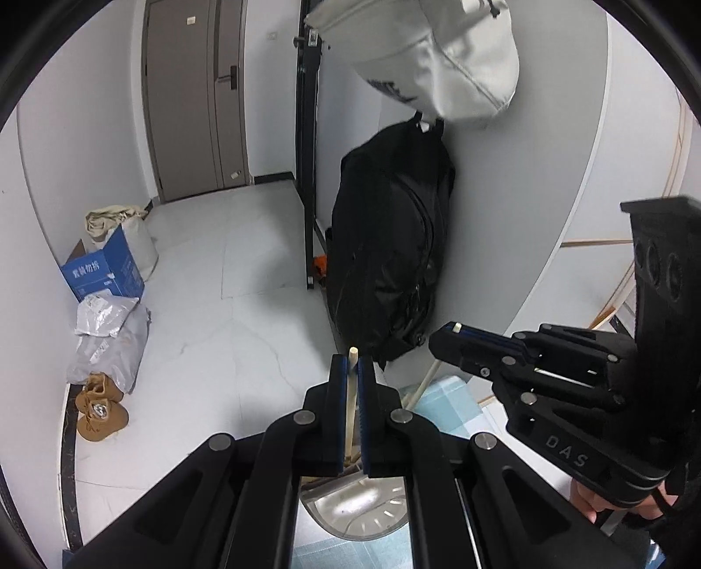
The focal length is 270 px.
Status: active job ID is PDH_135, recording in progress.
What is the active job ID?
The active job ID is PDH_135.
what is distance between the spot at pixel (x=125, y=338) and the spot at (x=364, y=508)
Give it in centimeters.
about 100.6 cm
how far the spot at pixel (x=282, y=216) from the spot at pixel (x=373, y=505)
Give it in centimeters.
about 167.5 cm
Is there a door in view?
Yes, there is a door at the far end of the room.
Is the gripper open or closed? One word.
Closed
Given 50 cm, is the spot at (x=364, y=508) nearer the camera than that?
yep
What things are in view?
In view are a black bag, a white bag, a blue box, plastic bags, brown shoes, a door, thin light-coloured sticks, a shiny container, a blue-and-white checked surface and black grippers.
